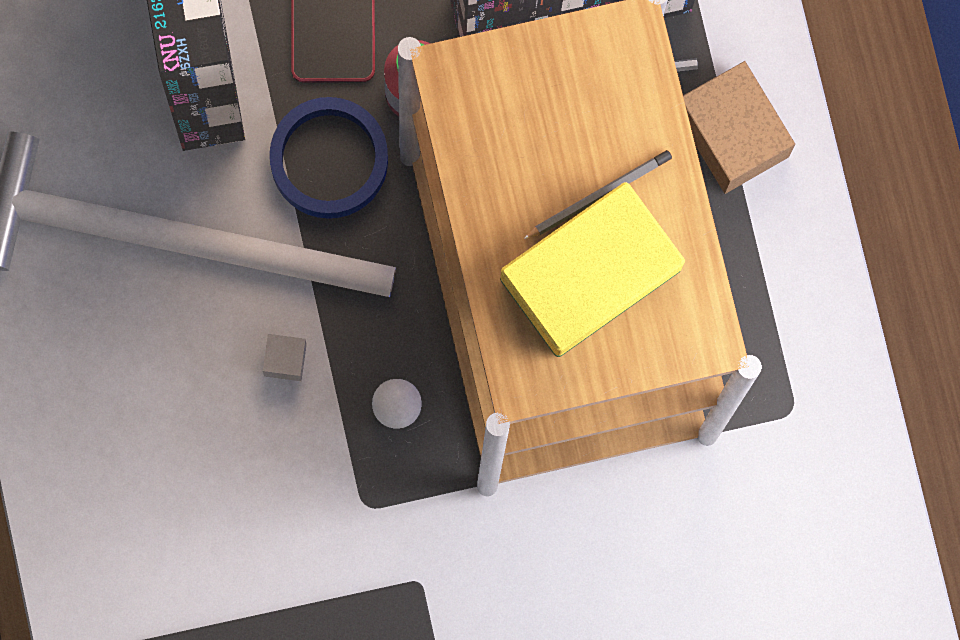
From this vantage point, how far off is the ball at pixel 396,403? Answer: 2.94 m
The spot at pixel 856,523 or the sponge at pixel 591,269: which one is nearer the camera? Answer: the sponge at pixel 591,269
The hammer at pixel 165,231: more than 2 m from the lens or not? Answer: yes
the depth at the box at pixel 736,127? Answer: 2.96 m
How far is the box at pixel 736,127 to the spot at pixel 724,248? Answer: 0.10 m
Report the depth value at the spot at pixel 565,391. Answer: 2.60 m
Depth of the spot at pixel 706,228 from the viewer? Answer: 2.62 m
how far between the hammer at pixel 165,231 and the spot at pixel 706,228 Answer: 0.54 m
